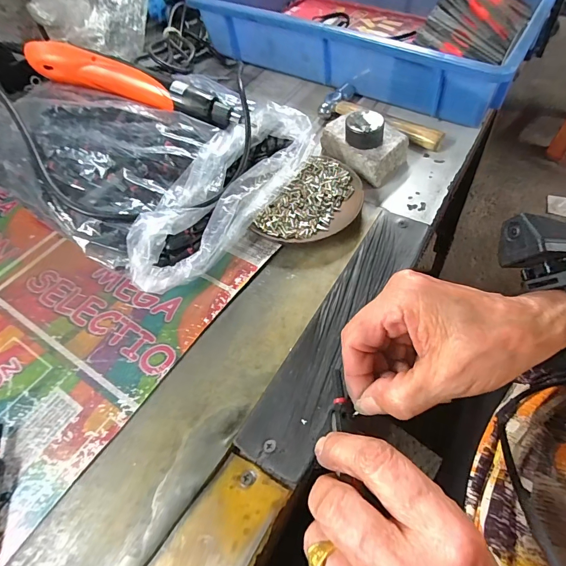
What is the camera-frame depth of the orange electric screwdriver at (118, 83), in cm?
37.5
